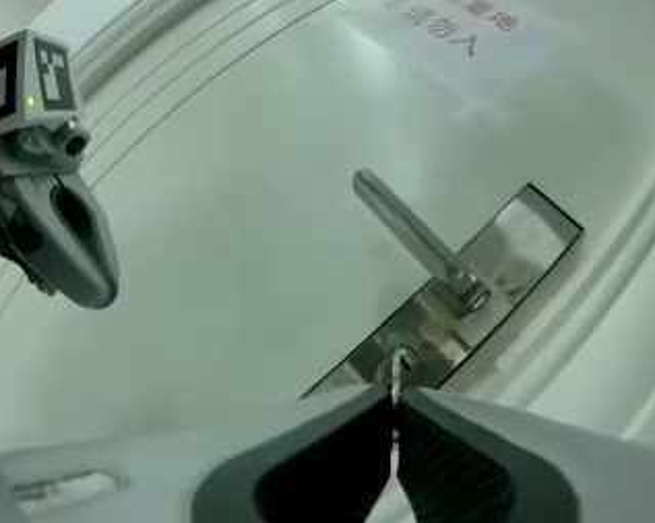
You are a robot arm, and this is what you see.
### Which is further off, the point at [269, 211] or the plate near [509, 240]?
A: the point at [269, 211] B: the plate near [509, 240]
A: the point at [269, 211]

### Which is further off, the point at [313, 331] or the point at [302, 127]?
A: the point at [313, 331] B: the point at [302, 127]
B: the point at [302, 127]

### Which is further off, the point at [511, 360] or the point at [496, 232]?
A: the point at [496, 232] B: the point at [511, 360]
A: the point at [496, 232]

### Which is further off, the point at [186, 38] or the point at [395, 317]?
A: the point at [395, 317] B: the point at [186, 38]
B: the point at [186, 38]

